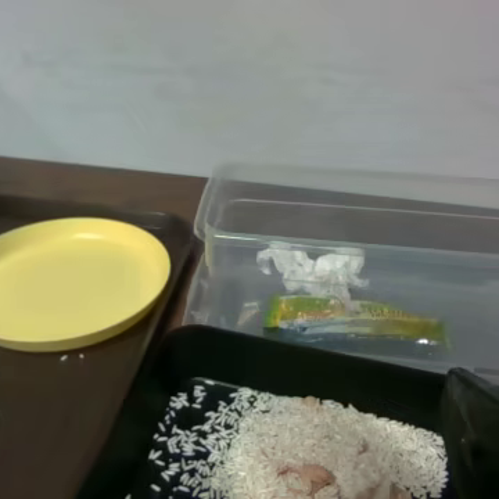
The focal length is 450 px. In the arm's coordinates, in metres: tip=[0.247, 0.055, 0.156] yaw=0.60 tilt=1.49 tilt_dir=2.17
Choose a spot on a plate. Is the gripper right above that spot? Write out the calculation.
Plate: pixel (60, 283)
Spot straight below the gripper: below the picture
Offset right in the picture ≈ -0.134 m
Offset up in the picture ≈ 0.267 m
Picture right, in the arm's axes = (cos(yaw), sin(yaw)) = (cos(0.60), sin(0.60)) = (0.825, 0.565)
Picture up, in the arm's axes = (-sin(yaw), cos(yaw)) = (-0.565, 0.825)
Move = offset right * picture right + offset up * picture up = -0.134 * (0.825, 0.565) + 0.267 * (-0.565, 0.825) = (-0.261, 0.145) m
Goal = tip + move = (0.247, 0.055) + (-0.261, 0.145) = (-0.014, 0.200) m
Distance to move = sqrt((-0.261)^2 + 0.145^2) = 0.299 m
Lined up (within 0.02 m)? 0.299 >= 0.02, so no
